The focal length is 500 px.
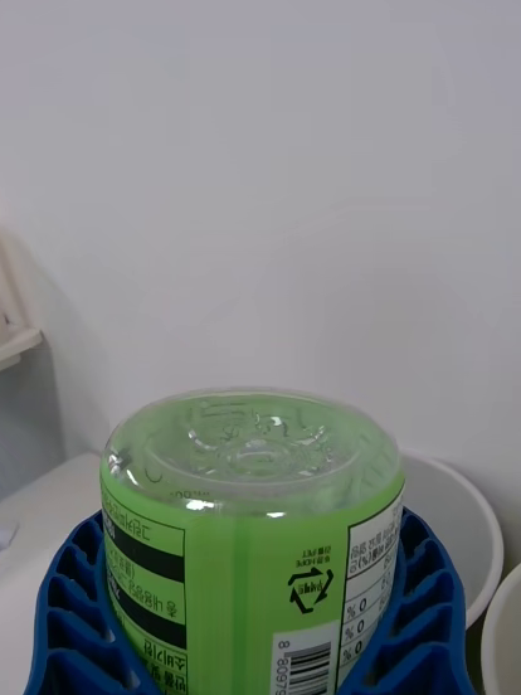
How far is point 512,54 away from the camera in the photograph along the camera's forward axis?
278mm

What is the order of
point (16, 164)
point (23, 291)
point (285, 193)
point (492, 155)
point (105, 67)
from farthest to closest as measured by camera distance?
point (23, 291) → point (16, 164) → point (105, 67) → point (285, 193) → point (492, 155)

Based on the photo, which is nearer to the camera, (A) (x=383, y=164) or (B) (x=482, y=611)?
(B) (x=482, y=611)

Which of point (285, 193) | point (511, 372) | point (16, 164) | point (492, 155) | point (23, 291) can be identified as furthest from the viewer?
point (23, 291)

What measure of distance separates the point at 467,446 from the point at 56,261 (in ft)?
1.97

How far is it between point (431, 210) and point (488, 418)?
0.16 meters

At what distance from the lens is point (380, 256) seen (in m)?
0.38

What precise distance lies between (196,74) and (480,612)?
1.466 ft

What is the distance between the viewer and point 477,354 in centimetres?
35.9

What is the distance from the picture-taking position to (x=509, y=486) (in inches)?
15.00

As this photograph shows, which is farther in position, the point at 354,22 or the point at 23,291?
the point at 23,291

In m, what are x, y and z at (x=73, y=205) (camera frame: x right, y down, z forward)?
(-0.239, -0.181, 0.623)

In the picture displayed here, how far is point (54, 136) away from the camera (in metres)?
0.59

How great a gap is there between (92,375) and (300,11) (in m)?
0.61

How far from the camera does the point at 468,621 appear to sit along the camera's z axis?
0.27 metres

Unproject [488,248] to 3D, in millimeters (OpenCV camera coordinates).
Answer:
(149, -65, 325)

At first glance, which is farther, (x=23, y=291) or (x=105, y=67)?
(x=23, y=291)

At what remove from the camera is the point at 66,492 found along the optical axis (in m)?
0.86

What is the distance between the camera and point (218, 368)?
568mm

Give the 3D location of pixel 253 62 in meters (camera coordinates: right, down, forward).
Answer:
(-0.005, -0.223, 0.383)

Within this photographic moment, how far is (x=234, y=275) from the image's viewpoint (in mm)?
489

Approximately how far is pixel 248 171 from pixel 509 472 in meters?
0.32

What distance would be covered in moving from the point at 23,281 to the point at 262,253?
539 mm
